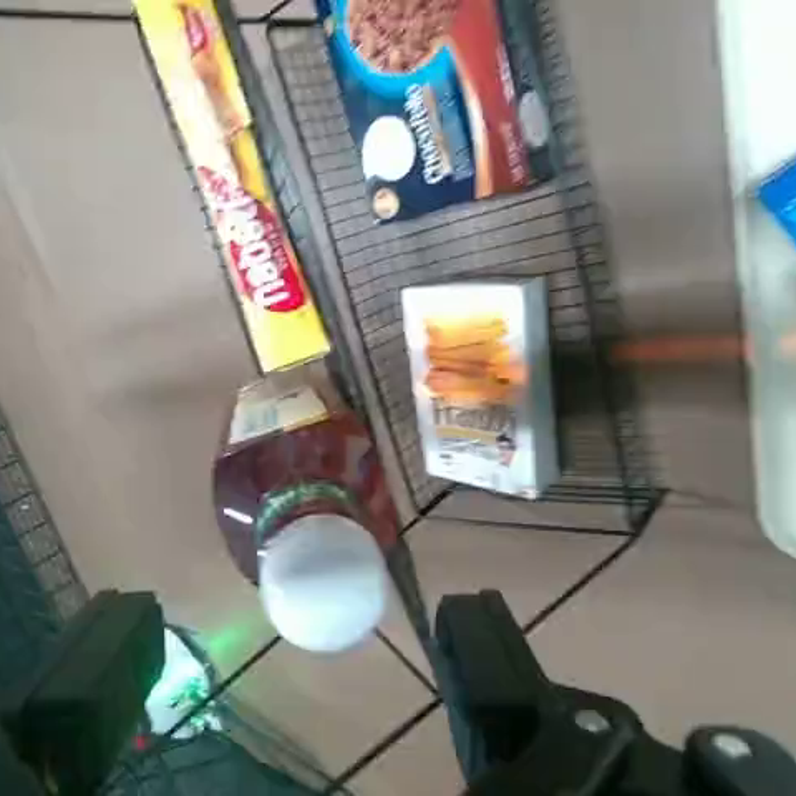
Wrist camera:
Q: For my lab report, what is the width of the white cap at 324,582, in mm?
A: 41 mm
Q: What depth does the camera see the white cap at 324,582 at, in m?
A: 0.198 m
